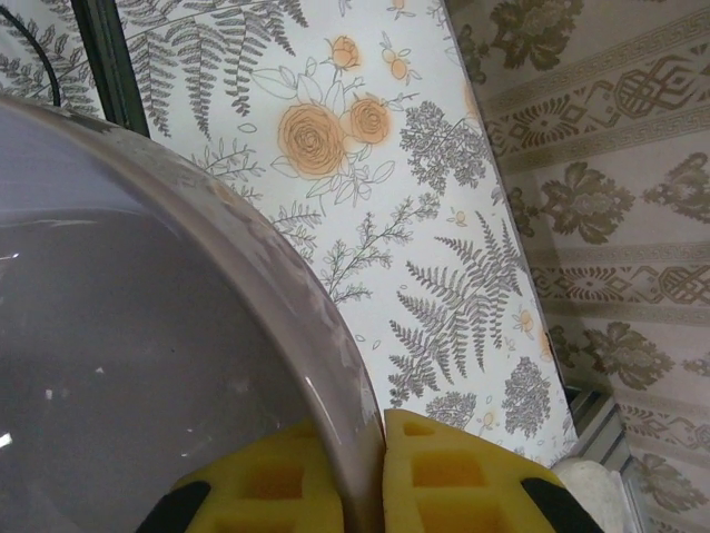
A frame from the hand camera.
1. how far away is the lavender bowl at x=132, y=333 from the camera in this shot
12.7 cm.
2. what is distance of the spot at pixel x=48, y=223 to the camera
11.3 cm.
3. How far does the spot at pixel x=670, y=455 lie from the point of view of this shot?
38.0 cm.
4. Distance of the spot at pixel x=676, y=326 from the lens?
32.6 cm.
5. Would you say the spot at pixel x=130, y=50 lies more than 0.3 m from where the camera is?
No.
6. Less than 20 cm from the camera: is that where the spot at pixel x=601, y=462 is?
No.
